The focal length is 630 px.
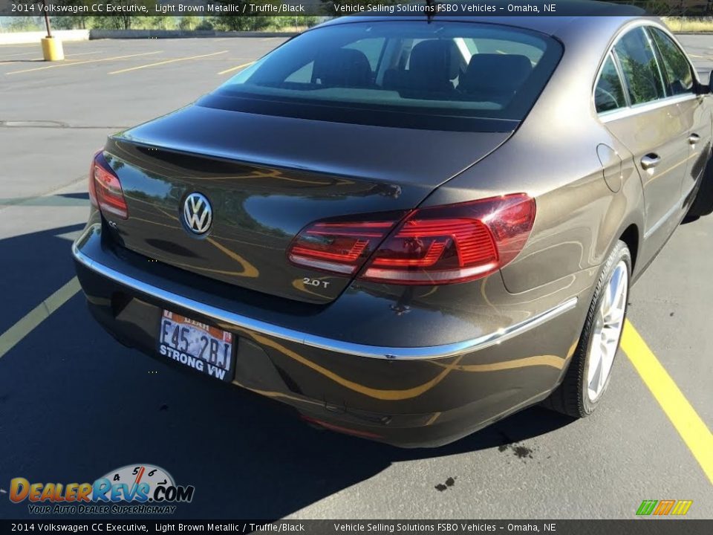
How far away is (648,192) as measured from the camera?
9.46 feet

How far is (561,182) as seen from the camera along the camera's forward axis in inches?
83.0

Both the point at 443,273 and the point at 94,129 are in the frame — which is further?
the point at 94,129

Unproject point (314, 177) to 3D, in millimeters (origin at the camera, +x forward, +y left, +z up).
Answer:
(1920, 128, 274)

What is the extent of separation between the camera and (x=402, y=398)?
6.17 feet

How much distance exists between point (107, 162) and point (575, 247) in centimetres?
179

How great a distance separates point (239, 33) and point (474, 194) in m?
43.0

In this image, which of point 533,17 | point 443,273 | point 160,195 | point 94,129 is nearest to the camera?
point 443,273

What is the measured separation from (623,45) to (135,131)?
220cm

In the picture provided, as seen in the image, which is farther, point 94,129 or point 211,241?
point 94,129

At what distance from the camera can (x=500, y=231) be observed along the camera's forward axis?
188 centimetres

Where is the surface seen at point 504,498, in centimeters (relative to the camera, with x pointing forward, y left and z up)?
(231, -54, -85)

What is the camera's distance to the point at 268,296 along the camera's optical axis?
6.70 feet

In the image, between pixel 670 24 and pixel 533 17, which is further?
pixel 670 24

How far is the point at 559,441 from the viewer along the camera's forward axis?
2.62 meters

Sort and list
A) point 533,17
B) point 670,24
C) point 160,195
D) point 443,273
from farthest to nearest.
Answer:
point 670,24
point 533,17
point 160,195
point 443,273

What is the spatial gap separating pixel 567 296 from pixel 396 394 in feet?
2.39

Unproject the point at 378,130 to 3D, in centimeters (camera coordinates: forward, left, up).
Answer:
(218, -8, 47)

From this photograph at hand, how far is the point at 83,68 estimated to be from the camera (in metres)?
19.4

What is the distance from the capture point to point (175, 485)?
93.7 inches

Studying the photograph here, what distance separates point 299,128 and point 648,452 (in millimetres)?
1887

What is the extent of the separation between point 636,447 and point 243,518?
1.59 metres

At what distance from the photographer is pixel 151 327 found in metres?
2.29
